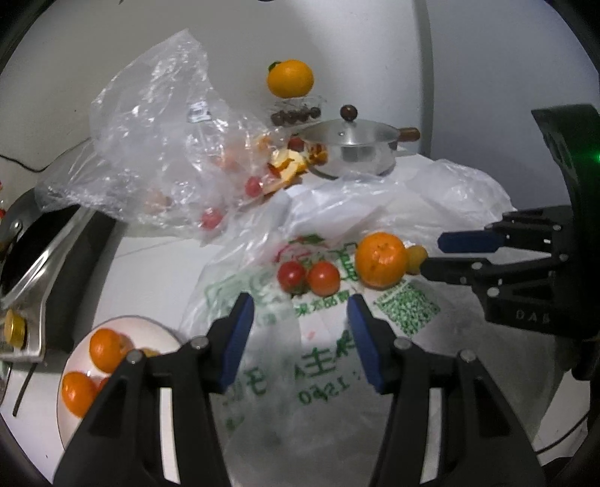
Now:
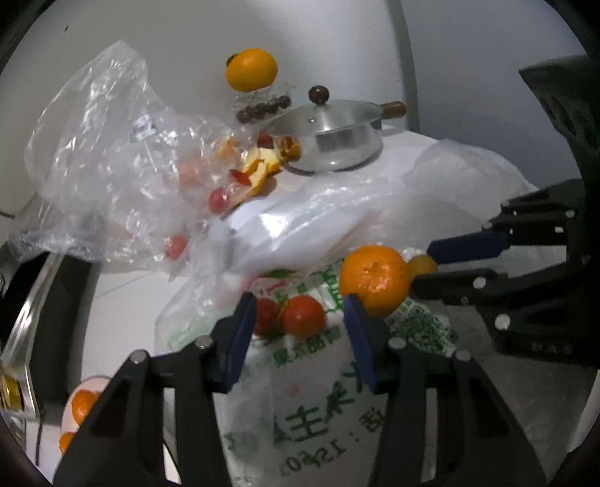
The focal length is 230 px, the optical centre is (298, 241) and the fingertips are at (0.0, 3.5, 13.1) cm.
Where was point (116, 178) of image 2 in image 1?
[168, 150]
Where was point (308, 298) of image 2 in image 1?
[328, 265]
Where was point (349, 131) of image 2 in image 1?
[369, 148]
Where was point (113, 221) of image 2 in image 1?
[154, 187]
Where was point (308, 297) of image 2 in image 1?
[328, 264]
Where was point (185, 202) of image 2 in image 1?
[227, 182]
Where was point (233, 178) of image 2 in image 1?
[268, 170]
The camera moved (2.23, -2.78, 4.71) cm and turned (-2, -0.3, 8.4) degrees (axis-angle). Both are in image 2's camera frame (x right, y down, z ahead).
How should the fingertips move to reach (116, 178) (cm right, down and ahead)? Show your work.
Same point in image 1: (168, 150)
Lens distortion: too large to triangulate
Depth by eye ≈ 17.6 cm
Right of the camera ≈ -18.8 cm
Down from the camera ≈ -6.5 cm
Offset = (right, down, depth) - fingertips = (-18.8, -6.5, 17.6) - (0.0, 3.5, 13.1) = (-18.8, -10.0, 4.5) cm
Would closing now pinch that exact spot? no
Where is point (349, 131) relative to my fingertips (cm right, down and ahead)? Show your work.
Same point in image 1: (369, 148)
Lens distortion: too large to triangulate
Depth by eye ≈ 24.0 cm
Right of the camera ≈ 5.9 cm
Down from the camera ≈ -12.8 cm
Offset = (right, down, depth) - fingertips = (5.9, -12.8, 24.0) - (0.0, 3.5, 13.1) = (5.9, -16.3, 10.9) cm
Would closing now pinch that exact spot? no
